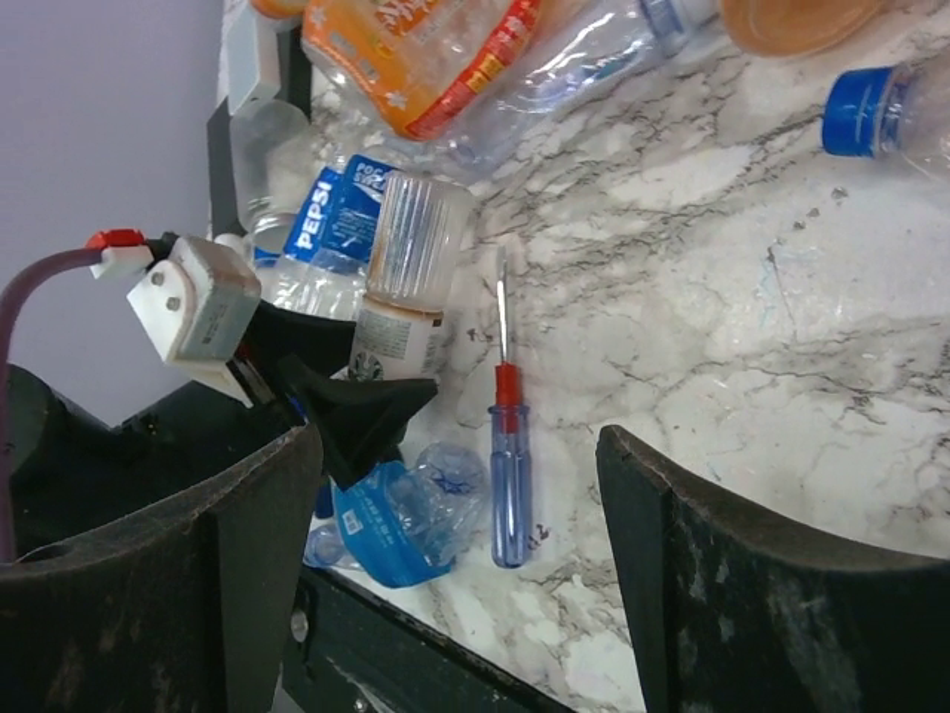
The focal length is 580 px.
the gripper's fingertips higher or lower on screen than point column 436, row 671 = higher
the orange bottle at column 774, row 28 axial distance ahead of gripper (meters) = 0.164
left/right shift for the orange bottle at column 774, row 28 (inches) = right 4.8
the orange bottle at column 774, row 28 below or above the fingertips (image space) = above
